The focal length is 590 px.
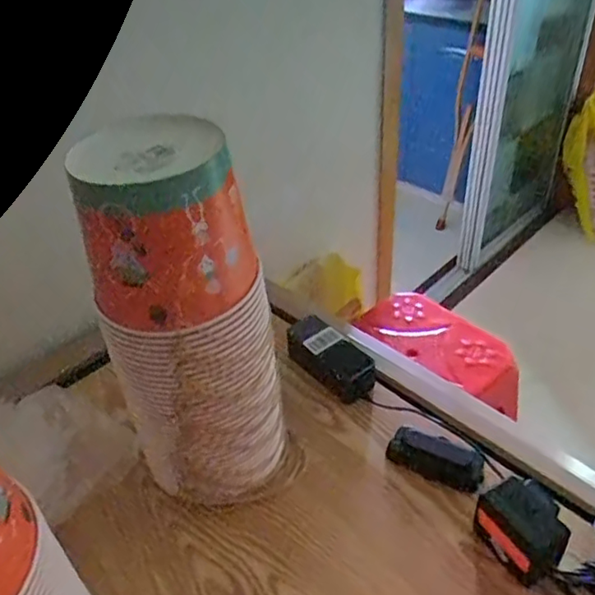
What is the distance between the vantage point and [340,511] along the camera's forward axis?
26.43 inches

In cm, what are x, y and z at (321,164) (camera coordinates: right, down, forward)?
(6.4, -35.2, 157.3)

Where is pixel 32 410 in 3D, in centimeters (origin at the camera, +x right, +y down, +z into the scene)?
(-32.2, 13.7, 72.0)

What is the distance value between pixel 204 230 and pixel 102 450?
0.37m

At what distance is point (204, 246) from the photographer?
1.587 feet

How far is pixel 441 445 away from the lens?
27.36 inches

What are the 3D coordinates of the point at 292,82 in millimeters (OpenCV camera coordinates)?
(-11, -519, 1432)

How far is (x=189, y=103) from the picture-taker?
1617mm

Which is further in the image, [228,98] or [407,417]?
[228,98]

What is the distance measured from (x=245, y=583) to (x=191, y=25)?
1428 millimetres

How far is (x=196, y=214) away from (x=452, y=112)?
7.336 feet

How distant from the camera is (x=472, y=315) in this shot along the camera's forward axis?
8.956 ft

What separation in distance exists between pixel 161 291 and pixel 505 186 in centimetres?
191.7

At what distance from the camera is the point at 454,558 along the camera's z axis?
613 mm

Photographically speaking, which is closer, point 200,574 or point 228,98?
point 200,574

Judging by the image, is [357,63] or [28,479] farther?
[357,63]

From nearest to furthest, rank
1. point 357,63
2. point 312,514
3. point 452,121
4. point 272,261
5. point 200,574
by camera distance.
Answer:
point 200,574 → point 312,514 → point 357,63 → point 272,261 → point 452,121

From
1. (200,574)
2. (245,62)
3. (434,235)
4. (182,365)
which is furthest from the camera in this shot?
(434,235)

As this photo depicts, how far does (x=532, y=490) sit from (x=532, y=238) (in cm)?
189.2

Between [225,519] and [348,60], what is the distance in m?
1.02

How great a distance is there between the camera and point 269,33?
4.542ft

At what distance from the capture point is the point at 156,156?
50.2 cm

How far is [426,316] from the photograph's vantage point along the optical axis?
3.806 feet
